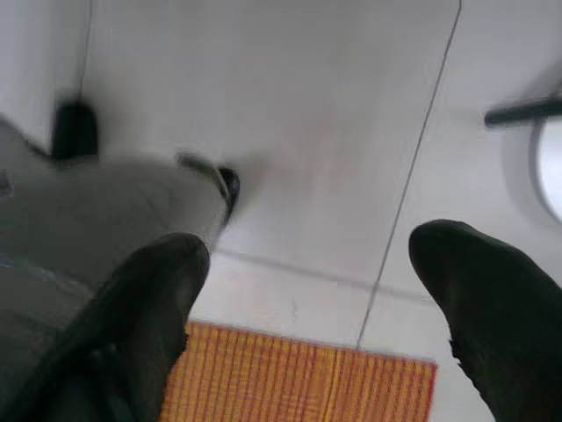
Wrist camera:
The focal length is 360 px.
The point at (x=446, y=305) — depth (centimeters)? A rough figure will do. 9 centimeters
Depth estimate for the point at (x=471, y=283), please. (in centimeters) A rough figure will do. 8 centimeters
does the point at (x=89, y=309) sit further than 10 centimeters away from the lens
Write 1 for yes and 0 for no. 0
